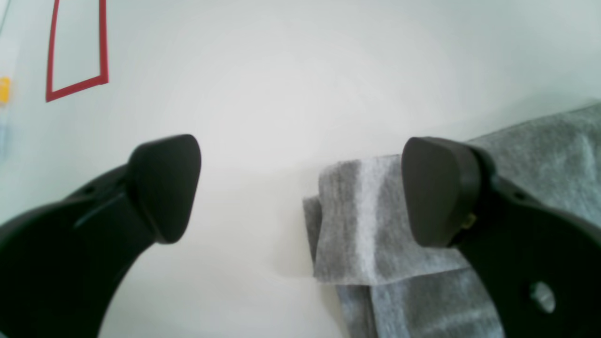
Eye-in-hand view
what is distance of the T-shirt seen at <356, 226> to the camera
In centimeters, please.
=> 15.8 cm
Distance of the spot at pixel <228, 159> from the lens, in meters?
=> 0.214 m
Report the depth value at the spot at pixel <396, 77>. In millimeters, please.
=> 193 mm
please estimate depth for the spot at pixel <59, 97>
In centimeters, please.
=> 25.8 cm
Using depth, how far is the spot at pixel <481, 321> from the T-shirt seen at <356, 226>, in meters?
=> 0.095 m
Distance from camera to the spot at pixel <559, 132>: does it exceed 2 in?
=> yes
